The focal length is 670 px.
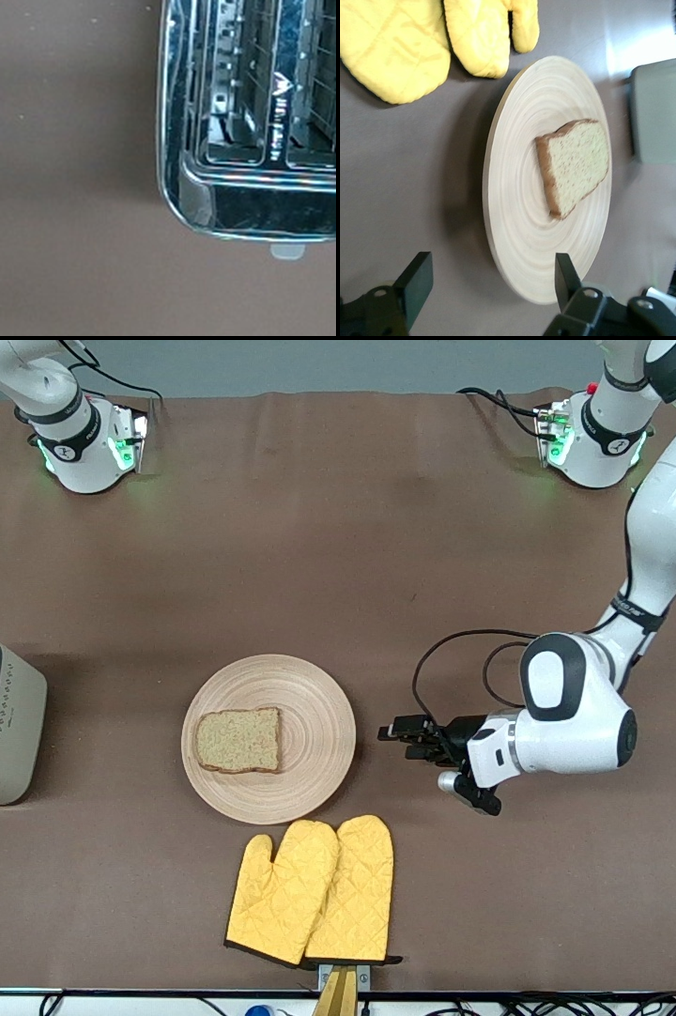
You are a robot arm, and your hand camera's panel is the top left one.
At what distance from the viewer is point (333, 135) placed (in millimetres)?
472

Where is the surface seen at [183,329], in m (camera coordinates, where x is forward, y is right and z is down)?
(0.660, 0.016, 0.159)

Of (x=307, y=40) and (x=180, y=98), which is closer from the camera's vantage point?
(x=180, y=98)

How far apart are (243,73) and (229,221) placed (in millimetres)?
126

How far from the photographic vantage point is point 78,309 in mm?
656

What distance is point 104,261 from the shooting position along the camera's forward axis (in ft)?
2.107

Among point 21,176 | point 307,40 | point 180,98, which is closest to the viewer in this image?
point 180,98

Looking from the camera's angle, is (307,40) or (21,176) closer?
(307,40)

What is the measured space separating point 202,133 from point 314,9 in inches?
5.78

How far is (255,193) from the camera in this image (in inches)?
17.24

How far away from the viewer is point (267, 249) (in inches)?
25.13

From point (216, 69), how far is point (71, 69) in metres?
0.146

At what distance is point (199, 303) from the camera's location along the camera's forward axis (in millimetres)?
653

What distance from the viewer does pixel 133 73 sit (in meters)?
0.595

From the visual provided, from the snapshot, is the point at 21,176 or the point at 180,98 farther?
the point at 21,176

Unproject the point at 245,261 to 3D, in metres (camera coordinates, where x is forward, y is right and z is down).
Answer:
(0.641, 0.075, 0.089)

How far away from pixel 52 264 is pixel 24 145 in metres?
0.118

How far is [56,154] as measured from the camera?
0.615 meters

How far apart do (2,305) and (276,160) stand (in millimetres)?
348

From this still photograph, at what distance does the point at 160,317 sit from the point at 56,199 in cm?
15.6

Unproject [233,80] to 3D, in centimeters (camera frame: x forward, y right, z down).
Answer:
(51.4, 5.1, -6.8)

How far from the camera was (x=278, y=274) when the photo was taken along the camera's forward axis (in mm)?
645

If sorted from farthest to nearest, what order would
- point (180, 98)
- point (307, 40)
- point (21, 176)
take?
point (21, 176)
point (307, 40)
point (180, 98)
